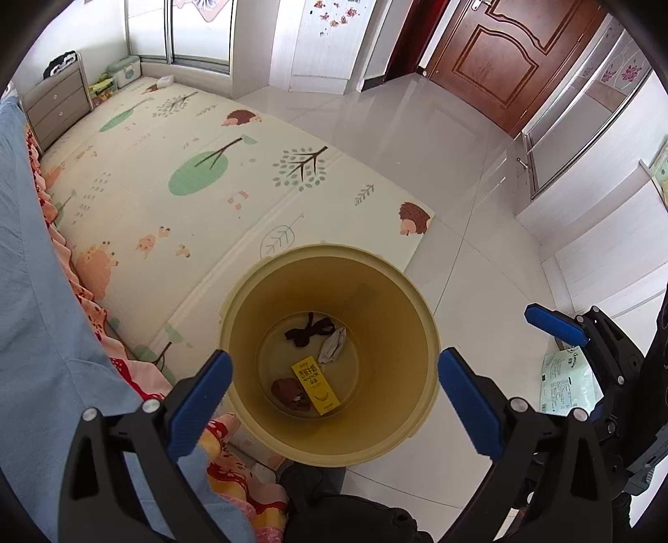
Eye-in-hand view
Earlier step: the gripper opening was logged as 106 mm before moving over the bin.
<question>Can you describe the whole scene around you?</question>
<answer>You are in a bright room with pale, shiny floor tiles and a cream mat decorated with trees and hedgehogs. A round tan bin with several small items at the bottom is in front of you, and blue bedding with a ruffled, colorful edge is on the left. A reddish-brown door stands at the back, and black gripper parts with blue pads show near the bottom and right.</answer>
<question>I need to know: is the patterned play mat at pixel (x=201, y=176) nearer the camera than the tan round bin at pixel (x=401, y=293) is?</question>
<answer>no</answer>
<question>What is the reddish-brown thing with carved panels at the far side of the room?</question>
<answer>It is a door.</answer>
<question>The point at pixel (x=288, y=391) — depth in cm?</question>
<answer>46 centimetres</answer>
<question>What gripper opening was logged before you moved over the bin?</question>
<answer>106 mm</answer>
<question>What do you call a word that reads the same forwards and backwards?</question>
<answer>It is called a palindrome.</answer>
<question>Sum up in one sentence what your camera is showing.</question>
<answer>A tan bin holding a few small items sits below your gripper in a home room, with a patterned mat, a bed and a tiled floor around it.</answer>
